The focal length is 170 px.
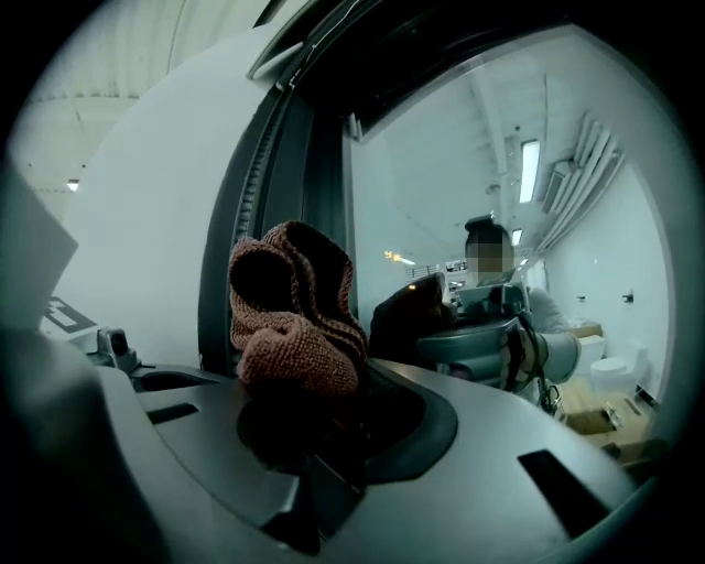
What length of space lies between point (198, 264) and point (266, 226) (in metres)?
0.107

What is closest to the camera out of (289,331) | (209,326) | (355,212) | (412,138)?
(289,331)

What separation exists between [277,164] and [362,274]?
249 mm

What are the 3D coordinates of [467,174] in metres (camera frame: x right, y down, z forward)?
(1.463, -1.346, 1.674)

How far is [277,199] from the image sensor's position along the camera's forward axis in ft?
0.715

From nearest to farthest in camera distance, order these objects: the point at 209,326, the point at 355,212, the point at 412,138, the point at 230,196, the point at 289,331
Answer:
1. the point at 289,331
2. the point at 209,326
3. the point at 230,196
4. the point at 355,212
5. the point at 412,138

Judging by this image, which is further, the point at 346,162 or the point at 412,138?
the point at 412,138

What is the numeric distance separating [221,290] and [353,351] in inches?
7.63

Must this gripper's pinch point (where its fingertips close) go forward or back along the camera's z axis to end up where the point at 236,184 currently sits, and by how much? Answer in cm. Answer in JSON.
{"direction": "forward", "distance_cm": 9.8}

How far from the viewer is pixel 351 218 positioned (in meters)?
0.328

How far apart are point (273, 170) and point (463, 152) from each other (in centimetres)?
216.7

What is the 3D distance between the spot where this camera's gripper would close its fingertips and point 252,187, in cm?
24.1

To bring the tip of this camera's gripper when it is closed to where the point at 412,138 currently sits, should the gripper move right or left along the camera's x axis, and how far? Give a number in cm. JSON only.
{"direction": "right", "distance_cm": 61.7}

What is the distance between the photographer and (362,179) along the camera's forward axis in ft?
1.287

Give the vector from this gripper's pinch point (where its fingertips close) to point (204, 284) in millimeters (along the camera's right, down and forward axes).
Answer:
(-186, -47, 68)

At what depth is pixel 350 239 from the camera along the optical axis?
0.315 meters

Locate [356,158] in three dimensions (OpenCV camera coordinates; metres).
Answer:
(0.009, -0.325, 0.387)

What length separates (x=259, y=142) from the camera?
21.2cm

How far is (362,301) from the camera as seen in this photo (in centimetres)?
32.3

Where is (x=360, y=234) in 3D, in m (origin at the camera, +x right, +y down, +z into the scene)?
(0.016, -0.096, 0.343)

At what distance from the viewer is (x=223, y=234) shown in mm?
191

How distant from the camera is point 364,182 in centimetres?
39.2

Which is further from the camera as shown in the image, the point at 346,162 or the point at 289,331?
the point at 346,162

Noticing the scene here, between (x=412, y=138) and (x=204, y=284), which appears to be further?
(x=412, y=138)

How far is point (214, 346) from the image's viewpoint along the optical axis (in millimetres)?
165

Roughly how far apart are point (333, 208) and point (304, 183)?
6.8 centimetres

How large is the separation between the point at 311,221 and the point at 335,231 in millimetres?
49
